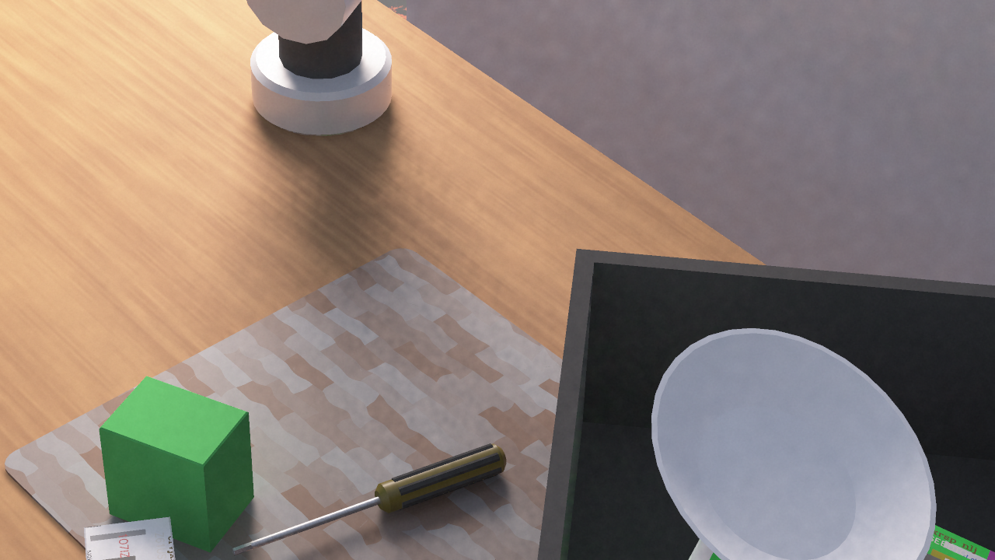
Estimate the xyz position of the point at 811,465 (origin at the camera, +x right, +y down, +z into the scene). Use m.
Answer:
(0.155, 0.091, 1.067)

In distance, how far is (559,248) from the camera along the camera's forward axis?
4.458 ft

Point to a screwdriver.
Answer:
(410, 488)

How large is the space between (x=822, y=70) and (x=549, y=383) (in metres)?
0.37

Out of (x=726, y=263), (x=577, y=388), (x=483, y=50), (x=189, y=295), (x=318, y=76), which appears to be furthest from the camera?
(x=483, y=50)

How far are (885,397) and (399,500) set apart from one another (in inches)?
10.51

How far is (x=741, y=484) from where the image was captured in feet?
3.43

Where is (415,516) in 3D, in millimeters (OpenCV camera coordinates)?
(-44, 128, 1174)

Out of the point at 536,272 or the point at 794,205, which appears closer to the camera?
the point at 536,272

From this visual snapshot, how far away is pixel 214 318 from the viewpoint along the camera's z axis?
1.30 m

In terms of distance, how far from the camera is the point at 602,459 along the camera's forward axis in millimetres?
1208

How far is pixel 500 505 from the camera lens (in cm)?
118.2

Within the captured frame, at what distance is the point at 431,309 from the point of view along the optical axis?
4.287ft

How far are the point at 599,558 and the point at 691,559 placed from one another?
13.5 cm

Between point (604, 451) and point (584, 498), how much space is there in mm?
39

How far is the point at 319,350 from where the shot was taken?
50.23 inches

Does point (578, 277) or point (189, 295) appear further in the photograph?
point (189, 295)

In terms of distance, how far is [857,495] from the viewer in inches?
41.97
